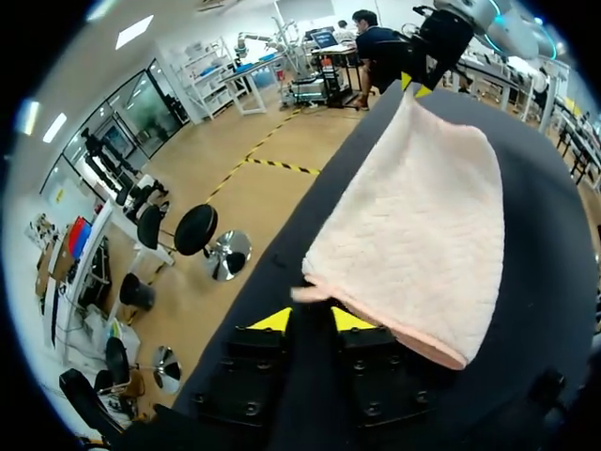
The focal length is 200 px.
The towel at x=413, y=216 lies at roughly 0.21 m from the camera.
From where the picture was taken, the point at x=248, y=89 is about 3.14 m away.
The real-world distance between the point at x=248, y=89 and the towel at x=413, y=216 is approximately 4.33 m.
